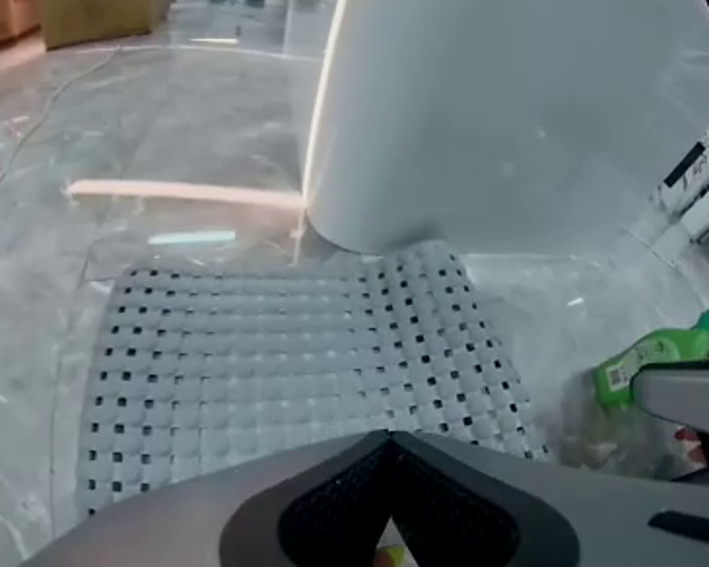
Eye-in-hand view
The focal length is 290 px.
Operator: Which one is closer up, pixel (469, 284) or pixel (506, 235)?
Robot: Pixel (469, 284) is nearer.
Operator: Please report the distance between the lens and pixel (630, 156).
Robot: I'd say 367 mm.
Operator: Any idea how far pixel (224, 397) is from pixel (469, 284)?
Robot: It comes to 334 mm.
